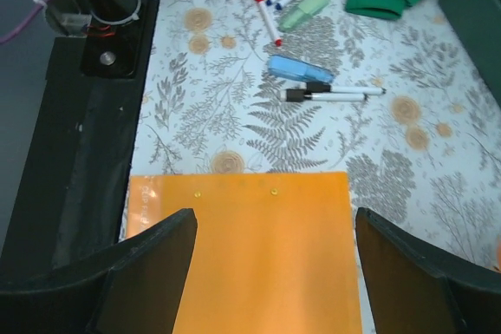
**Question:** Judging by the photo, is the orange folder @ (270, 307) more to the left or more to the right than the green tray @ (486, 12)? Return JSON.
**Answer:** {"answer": "left"}

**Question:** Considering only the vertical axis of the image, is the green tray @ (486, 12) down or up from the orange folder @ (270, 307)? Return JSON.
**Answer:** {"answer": "up"}

